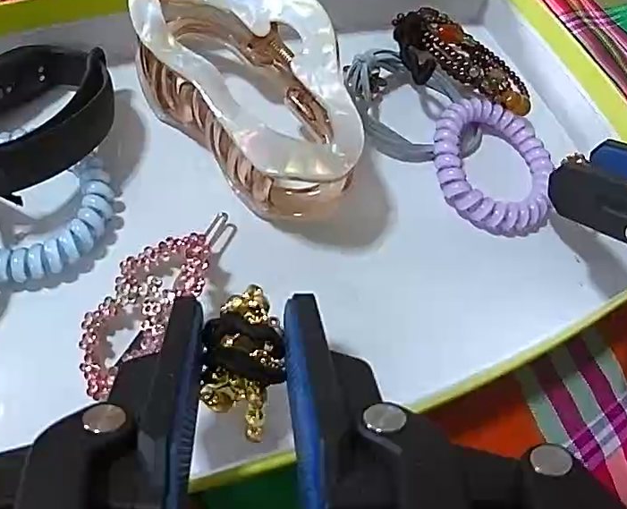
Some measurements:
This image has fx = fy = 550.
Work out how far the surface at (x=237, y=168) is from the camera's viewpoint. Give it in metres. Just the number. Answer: 0.149
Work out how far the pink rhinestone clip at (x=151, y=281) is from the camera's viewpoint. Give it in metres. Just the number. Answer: 0.140
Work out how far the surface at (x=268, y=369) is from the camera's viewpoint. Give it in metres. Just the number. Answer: 0.123
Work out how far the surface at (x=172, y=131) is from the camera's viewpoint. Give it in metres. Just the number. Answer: 0.170
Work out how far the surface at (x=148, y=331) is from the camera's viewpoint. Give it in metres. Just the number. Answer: 0.134
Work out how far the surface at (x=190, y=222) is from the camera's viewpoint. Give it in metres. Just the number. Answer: 0.155
